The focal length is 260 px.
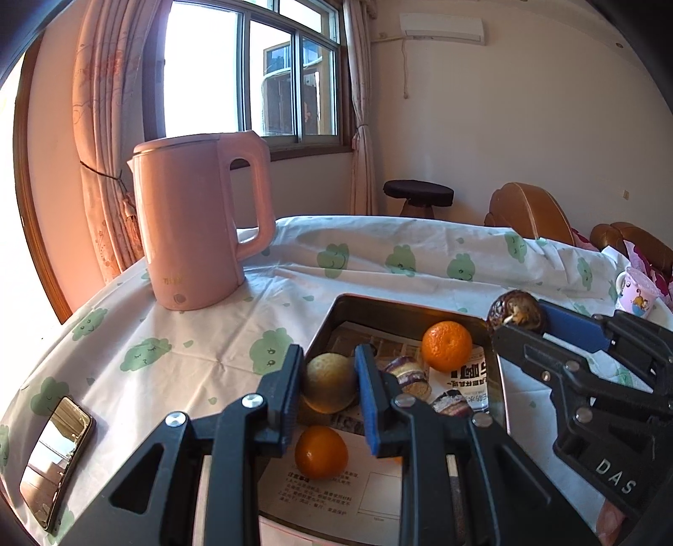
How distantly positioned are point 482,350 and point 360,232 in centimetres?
23.8

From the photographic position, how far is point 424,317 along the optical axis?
0.23m

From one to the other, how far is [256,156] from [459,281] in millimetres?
311

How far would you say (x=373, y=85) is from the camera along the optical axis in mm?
1922

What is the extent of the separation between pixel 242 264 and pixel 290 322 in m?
0.16

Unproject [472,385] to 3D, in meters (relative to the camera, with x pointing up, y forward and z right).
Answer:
(-0.085, 0.187, 0.125)

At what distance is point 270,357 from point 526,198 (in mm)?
1486

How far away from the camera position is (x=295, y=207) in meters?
1.62

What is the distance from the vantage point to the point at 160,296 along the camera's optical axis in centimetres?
29.0

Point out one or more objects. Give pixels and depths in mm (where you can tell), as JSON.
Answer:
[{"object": "pink kettle", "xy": [197, 218], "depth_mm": 263}, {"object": "pink cup", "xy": [635, 290]}, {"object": "metal tray", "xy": [378, 303], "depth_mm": 234}, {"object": "dark fruit", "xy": [407, 374], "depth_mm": 174}, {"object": "yellow-brown round fruit", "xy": [328, 383], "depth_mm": 100}, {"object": "phone", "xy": [57, 455]}]

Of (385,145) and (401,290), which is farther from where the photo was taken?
(385,145)

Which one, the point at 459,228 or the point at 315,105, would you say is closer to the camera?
the point at 459,228

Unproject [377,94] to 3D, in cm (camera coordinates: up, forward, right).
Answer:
(188.4, 195.4, 46.9)

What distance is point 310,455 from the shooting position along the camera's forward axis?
12.7 centimetres

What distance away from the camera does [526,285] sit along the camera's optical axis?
0.32 m

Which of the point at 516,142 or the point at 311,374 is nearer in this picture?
the point at 311,374

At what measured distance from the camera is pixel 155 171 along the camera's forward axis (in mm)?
212

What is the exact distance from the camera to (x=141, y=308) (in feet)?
0.94
